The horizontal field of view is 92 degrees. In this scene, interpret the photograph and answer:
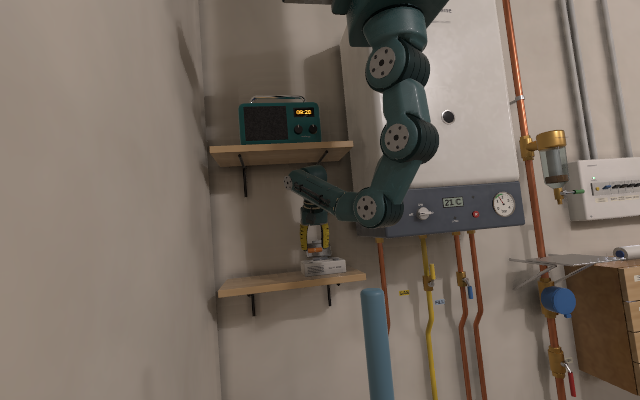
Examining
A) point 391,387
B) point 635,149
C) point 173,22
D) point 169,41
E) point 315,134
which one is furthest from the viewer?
point 635,149

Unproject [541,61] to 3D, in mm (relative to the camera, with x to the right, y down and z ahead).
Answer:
(950, -594, 1340)

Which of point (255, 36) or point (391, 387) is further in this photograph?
point (255, 36)

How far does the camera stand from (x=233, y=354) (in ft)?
3.371

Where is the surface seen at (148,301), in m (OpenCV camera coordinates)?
(-0.259, 0.153, 0.471)

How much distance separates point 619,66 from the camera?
4.622 feet

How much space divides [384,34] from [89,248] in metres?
0.600

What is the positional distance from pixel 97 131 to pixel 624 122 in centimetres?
187.4

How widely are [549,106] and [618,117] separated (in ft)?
1.153

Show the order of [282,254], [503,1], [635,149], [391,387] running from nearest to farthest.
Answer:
1. [391,387]
2. [282,254]
3. [503,1]
4. [635,149]

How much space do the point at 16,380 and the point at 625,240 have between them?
1.874 metres

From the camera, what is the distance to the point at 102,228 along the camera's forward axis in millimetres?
355

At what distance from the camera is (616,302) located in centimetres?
107.8

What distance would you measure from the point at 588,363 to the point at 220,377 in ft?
4.456

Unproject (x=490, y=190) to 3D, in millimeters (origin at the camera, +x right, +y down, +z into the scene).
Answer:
(499, -28, 915)

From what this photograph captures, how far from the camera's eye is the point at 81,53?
0.338 meters

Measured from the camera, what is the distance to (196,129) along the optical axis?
3.022 feet

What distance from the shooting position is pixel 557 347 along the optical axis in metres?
1.146

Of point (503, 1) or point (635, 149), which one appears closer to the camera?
point (503, 1)

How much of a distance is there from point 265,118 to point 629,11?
1.785 m

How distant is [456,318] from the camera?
116.8cm

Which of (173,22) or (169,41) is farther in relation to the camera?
(173,22)

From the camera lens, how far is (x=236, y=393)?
3.340ft
